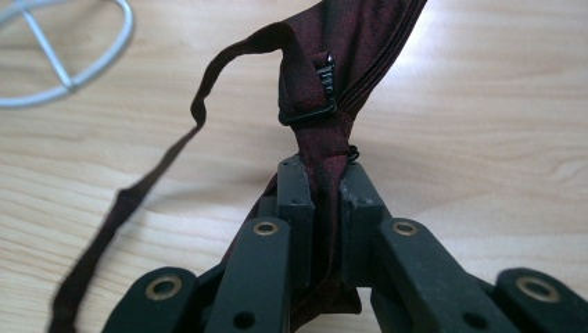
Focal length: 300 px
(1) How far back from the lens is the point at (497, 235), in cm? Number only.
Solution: 14.7
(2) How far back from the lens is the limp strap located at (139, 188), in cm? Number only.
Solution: 17.5
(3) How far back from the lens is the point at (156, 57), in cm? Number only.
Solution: 22.8
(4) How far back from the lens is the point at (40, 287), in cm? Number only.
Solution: 15.2
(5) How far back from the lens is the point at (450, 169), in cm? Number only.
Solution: 16.5
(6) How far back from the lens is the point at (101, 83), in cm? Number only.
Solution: 21.9
